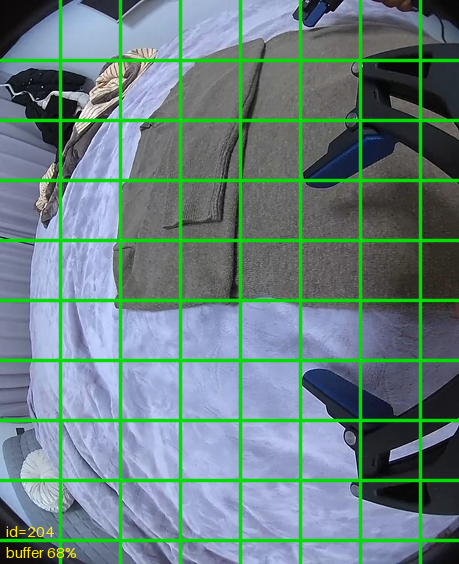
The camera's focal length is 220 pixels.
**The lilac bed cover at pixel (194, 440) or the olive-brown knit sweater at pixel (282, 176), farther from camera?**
the lilac bed cover

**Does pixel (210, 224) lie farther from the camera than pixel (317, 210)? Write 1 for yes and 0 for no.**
1

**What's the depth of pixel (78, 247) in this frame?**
33.9 centimetres

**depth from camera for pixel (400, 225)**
10.9 centimetres

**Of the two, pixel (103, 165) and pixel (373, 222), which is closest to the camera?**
pixel (373, 222)

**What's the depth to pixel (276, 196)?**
15.7 centimetres

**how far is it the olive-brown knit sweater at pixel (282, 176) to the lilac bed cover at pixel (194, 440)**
26.7 centimetres

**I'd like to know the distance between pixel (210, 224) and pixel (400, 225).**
15.4 centimetres

